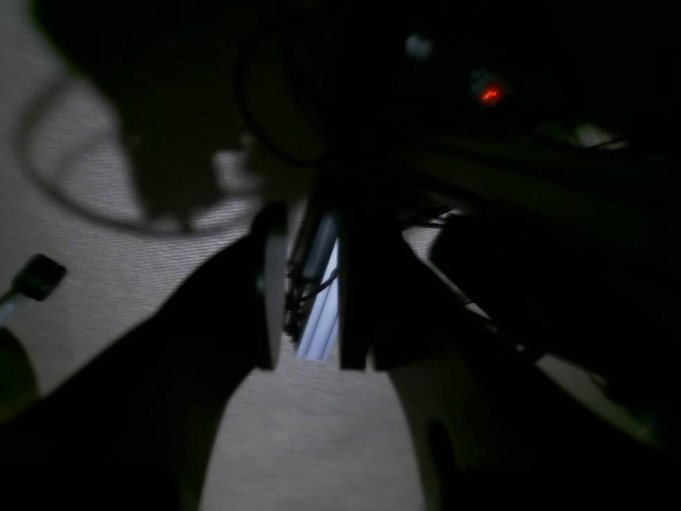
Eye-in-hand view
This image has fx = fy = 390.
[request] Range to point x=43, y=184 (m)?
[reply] roughly 0.351 metres
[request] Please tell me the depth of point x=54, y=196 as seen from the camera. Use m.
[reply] roughly 0.356 metres
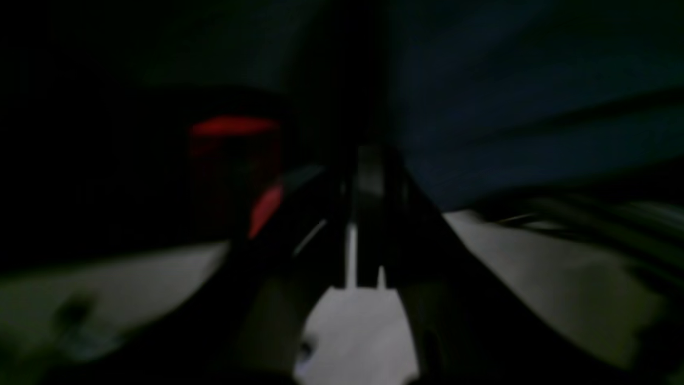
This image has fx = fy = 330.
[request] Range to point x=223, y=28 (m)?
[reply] roughly 0.139 metres
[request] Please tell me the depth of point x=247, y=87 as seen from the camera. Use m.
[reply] roughly 0.149 metres
